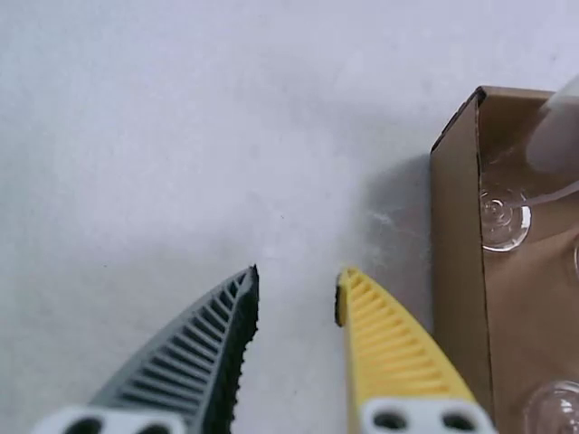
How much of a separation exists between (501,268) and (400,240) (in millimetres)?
47

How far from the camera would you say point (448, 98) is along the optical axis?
21.9cm

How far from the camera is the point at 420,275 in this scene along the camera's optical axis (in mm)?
185

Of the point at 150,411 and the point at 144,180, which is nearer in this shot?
the point at 150,411

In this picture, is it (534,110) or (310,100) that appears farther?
(310,100)

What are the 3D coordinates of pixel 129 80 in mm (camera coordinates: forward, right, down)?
(212, -82, -71)

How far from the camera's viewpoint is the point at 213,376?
85 mm

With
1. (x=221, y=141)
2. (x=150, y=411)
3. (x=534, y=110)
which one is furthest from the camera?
(x=221, y=141)

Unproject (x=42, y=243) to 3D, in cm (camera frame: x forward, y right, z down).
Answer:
(18.2, -10.9, 1.1)

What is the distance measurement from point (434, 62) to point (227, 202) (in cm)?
13.9

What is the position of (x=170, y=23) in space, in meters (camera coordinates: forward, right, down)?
(0.225, -0.065, -0.107)

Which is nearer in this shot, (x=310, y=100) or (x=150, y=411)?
(x=150, y=411)

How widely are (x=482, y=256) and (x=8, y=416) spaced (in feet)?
0.613

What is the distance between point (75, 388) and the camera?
162 mm

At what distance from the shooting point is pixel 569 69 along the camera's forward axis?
0.231 m

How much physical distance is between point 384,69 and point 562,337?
0.156 meters

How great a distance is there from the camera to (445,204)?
0.178 meters

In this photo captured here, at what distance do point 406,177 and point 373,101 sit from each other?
0.046 meters

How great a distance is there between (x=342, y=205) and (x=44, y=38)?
180 mm

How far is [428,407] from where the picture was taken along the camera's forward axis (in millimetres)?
82

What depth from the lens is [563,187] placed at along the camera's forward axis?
0.200 m

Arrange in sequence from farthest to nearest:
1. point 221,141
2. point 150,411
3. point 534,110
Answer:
point 221,141 → point 534,110 → point 150,411

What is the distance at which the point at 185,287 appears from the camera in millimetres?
178
